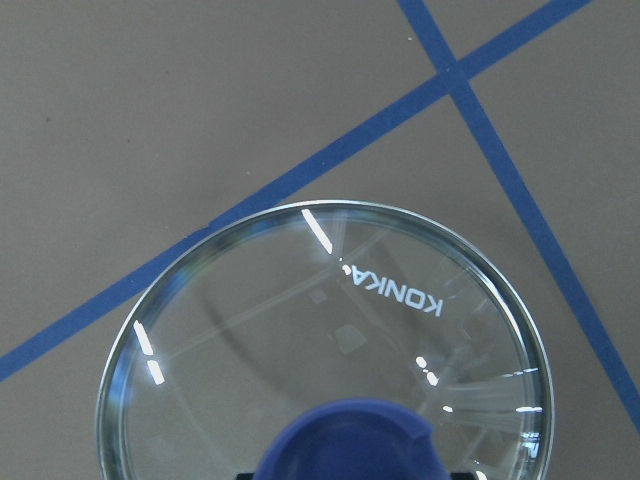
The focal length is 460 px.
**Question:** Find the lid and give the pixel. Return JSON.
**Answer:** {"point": [330, 320]}

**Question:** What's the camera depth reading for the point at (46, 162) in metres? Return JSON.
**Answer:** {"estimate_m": 0.215}

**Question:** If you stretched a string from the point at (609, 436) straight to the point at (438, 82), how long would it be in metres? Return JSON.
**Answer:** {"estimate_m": 0.203}

